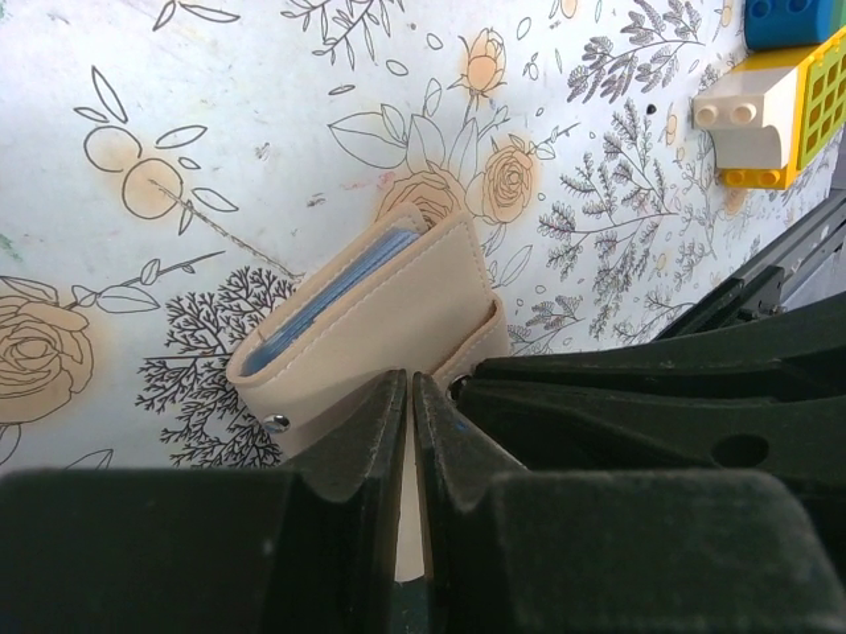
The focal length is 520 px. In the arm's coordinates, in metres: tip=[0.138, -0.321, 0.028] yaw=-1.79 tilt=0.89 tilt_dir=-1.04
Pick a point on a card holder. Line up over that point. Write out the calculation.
Card holder: at (410, 303)
Going straight down, the gripper lands at: (406, 384)
Offset right in the picture ≈ 0.002 m
Offset up in the picture ≈ 0.023 m
Picture right, in the arm's axes = (cos(yaw), sin(yaw)) = (cos(-1.79), sin(-1.79)) = (-0.217, -0.976)
Picture up, in the arm's axes = (-sin(yaw), cos(yaw)) = (0.976, -0.217)
Move = offset right · picture right + offset up · picture up = 0.002 · (-0.217, -0.976) + 0.023 · (0.976, -0.217) = (0.022, -0.007) m
New position = tip + move = (0.138, -0.321) + (0.022, -0.007) = (0.160, -0.328) m
Length of the move = √(0.022² + (-0.007)²) = 0.023 m
Lined up already (within 0.02 m)? 0.023 ≥ 0.02, so no
